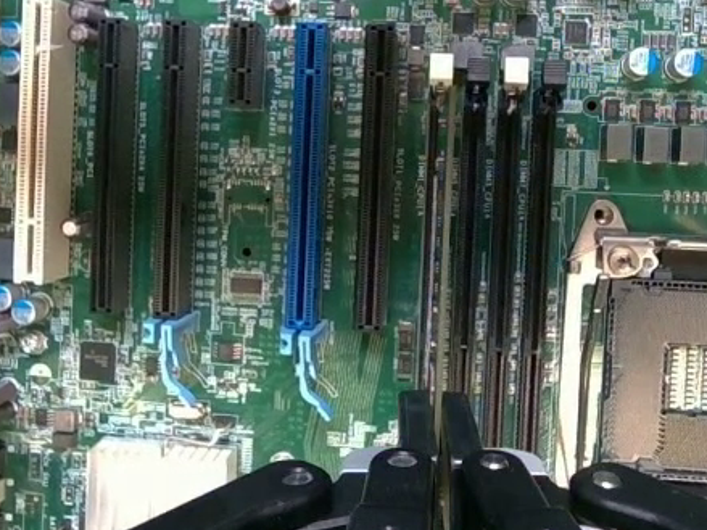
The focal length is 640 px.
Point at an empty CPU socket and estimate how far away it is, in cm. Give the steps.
Position in the image: (699, 366)
Endpoints: (689, 477), (700, 282)
Apparent size = √((700 − 689)² + (477 − 282)²) = 195 px
Real size ≈ 5.8 cm
Depth = focal length × real size / apparent size = 640 × 5.8 / 195 = 19.0 cm
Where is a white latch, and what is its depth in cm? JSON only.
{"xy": [438, 70], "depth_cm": 17.4}
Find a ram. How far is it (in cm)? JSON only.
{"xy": [435, 261], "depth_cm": 19.1}
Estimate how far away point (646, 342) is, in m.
0.187
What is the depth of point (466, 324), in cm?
19.1
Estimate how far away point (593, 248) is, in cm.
18.7
